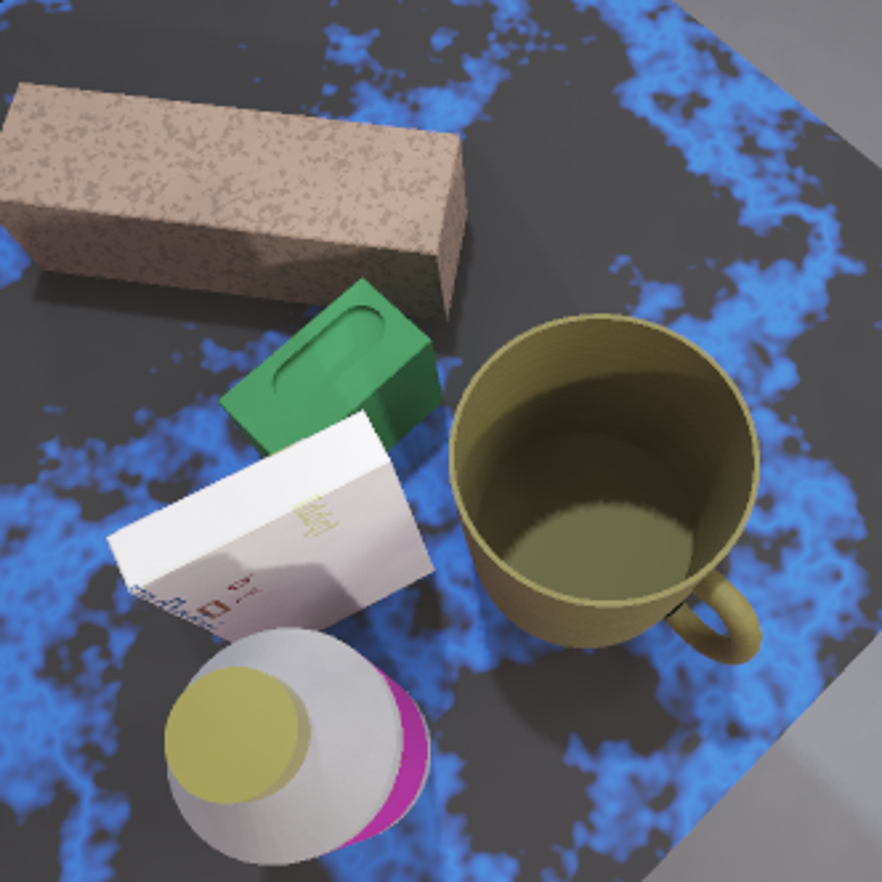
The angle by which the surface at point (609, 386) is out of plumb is 1°.
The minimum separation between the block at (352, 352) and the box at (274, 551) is 2.7 centimetres.
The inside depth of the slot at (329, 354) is 0.3 centimetres.
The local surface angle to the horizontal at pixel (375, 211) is 0°.
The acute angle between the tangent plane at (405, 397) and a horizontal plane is 90°.
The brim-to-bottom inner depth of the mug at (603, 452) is 9.5 centimetres.
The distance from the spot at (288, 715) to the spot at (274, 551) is 6.4 centimetres.
